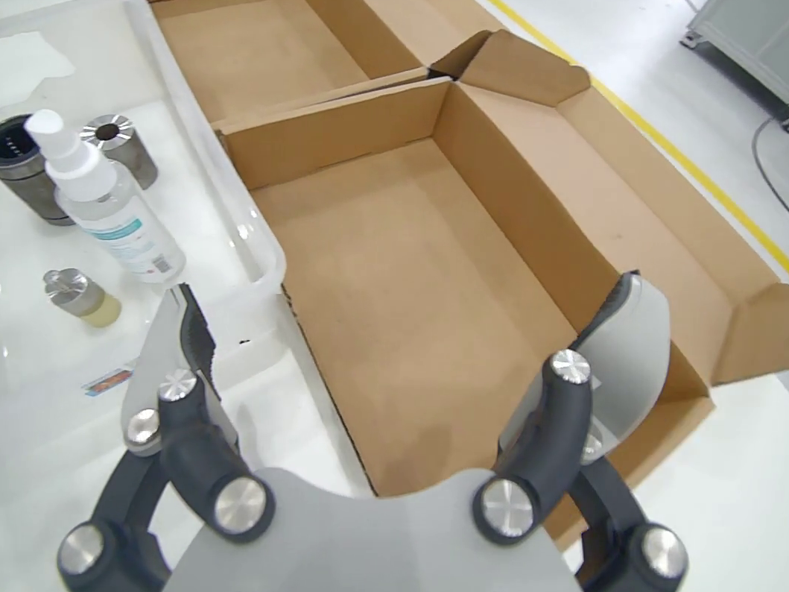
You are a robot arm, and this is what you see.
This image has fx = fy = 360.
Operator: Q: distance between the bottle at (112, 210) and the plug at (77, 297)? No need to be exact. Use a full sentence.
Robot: A straight line from the bottle at (112, 210) to the plug at (77, 297) would be 0.07 m long.
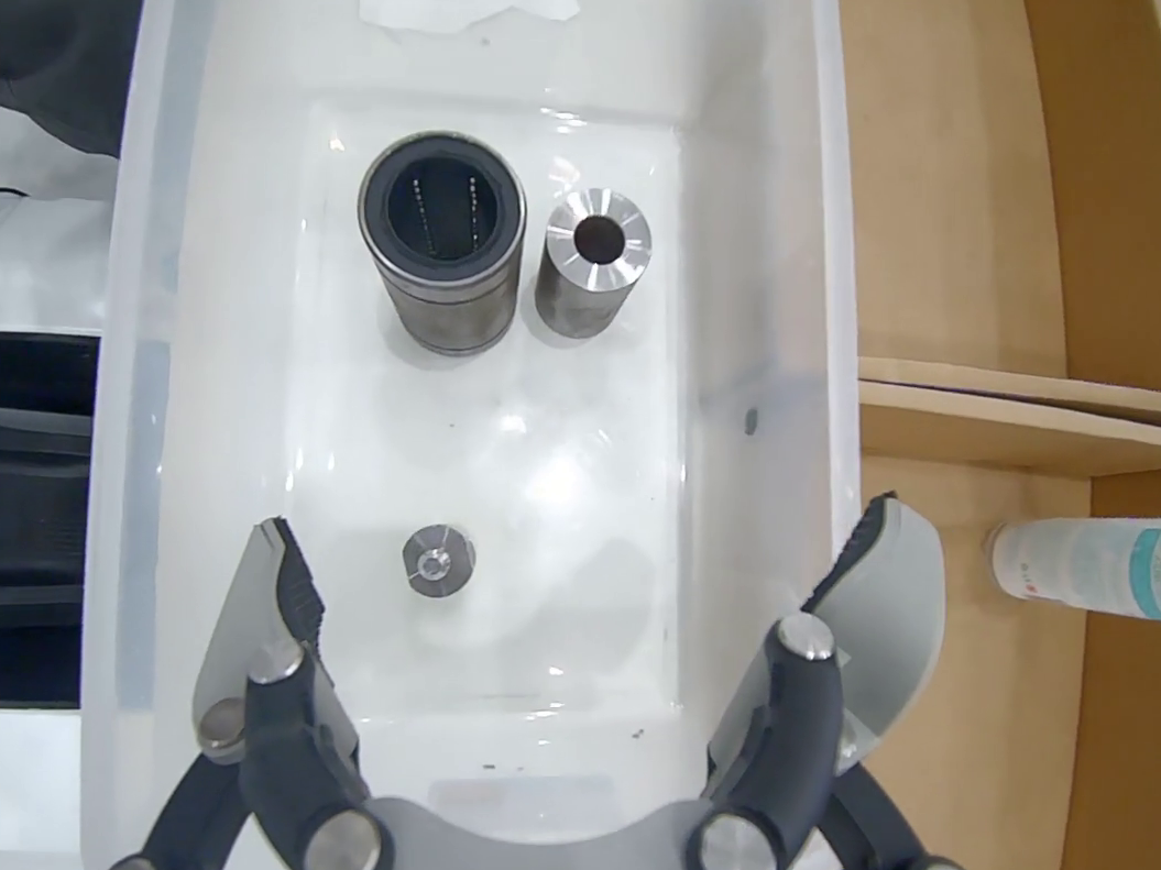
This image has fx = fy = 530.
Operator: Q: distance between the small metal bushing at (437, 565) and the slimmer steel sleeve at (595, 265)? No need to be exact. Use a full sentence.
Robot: A straight line from the small metal bushing at (437, 565) to the slimmer steel sleeve at (595, 265) would be 0.12 m long.
